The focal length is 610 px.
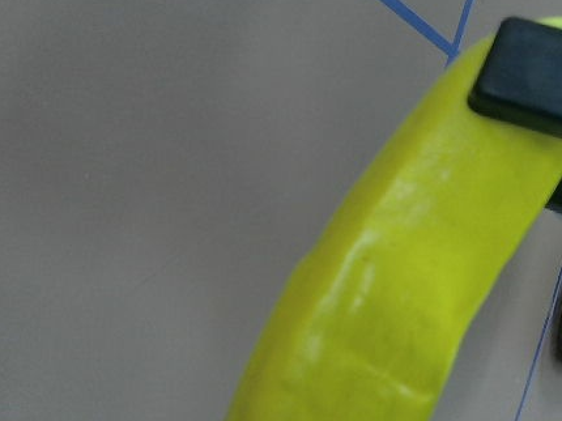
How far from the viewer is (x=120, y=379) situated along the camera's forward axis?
35.5cm

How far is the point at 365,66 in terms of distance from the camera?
44.5 centimetres

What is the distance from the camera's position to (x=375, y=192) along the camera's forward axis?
0.15m

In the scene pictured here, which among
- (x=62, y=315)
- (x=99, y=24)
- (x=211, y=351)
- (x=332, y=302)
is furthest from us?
(x=211, y=351)

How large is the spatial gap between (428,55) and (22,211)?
34.7 centimetres

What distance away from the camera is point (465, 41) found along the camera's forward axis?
53.3 cm

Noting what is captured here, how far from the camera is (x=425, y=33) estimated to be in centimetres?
48.8

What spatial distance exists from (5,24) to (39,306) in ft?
0.46

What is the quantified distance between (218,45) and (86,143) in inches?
3.89

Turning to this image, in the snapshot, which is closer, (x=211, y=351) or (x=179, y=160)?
(x=179, y=160)

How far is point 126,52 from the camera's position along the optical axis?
308 millimetres

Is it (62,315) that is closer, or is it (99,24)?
(99,24)

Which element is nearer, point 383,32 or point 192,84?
point 192,84

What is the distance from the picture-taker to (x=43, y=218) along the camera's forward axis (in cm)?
29.8

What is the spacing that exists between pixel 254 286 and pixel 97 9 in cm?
21.0

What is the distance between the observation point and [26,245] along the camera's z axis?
0.29 metres

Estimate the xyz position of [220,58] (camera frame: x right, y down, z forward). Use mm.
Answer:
(-36, -90, 351)

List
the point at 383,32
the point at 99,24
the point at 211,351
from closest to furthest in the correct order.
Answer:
1. the point at 99,24
2. the point at 211,351
3. the point at 383,32

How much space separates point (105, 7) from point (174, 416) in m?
0.25

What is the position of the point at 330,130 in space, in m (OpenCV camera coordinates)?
(0.035, -0.058, 0.434)

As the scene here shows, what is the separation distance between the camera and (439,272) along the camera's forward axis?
148 millimetres

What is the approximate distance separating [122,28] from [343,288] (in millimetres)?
218

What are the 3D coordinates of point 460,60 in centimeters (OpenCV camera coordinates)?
(4.6, -3.8, 15.5)
